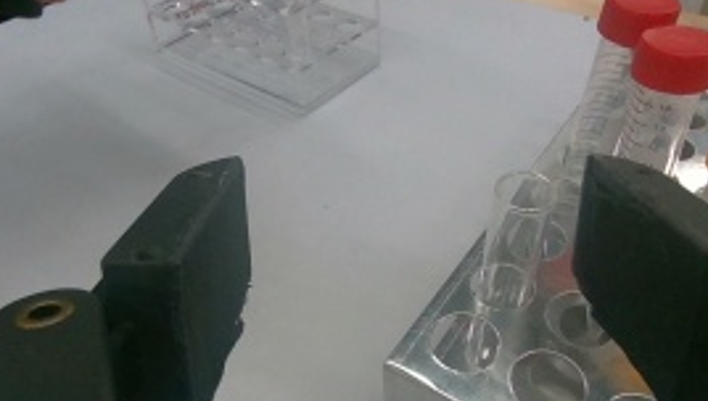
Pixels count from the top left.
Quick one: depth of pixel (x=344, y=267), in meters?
From the lens, pixel (x=344, y=267) is about 0.272 m away.
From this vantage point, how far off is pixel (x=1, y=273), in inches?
The estimated depth of pixel (x=1, y=273) from the camera is 11.0 in.
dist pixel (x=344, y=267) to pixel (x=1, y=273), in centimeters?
Straight-line distance, pixel (x=344, y=267) to pixel (x=1, y=273): 16.6 cm.
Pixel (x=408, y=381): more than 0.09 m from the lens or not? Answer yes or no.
yes
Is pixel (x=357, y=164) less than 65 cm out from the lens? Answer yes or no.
yes
